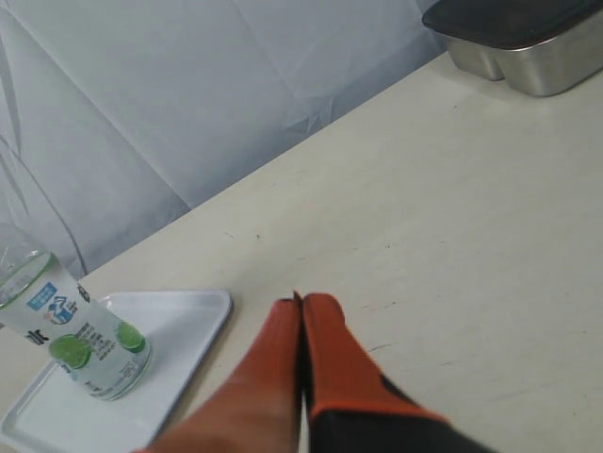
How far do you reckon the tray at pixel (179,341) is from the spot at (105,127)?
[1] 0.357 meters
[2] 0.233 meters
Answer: 1
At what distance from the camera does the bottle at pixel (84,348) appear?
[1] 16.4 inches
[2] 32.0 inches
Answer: 1
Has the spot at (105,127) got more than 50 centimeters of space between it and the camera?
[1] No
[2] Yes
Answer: 2
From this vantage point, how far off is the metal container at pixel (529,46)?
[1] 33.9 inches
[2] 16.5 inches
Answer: 2
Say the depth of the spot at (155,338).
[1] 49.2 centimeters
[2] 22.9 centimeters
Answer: 1
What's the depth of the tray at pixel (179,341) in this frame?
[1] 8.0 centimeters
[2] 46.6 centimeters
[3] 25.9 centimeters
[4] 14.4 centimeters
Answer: 2
